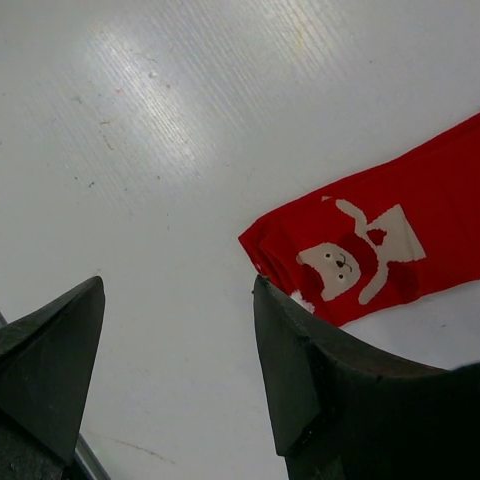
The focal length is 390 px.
(1) As the wrist camera sees it, which direction, right or left, takes the gripper away from contact with the red sock at pixel [403, 230]?
Solution: Left
(2) To get the red sock at pixel [403, 230] out of the picture by the shortest sideways route, do I slide it right or left?
Solution: Right
